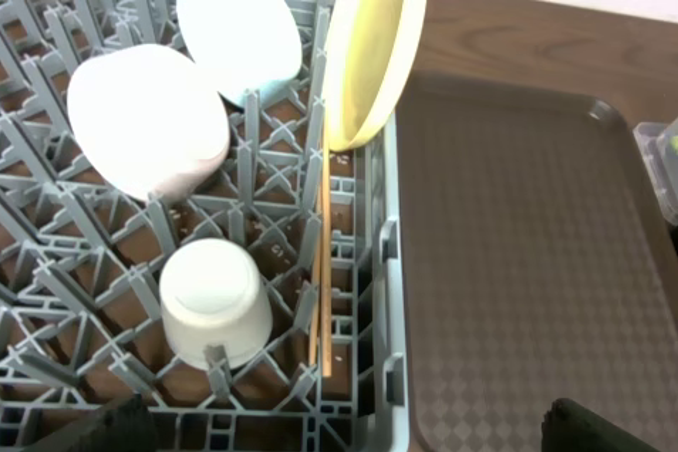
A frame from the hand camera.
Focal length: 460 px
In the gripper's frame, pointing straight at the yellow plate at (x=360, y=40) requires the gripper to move up.
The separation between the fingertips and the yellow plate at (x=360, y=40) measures 37.8 cm.
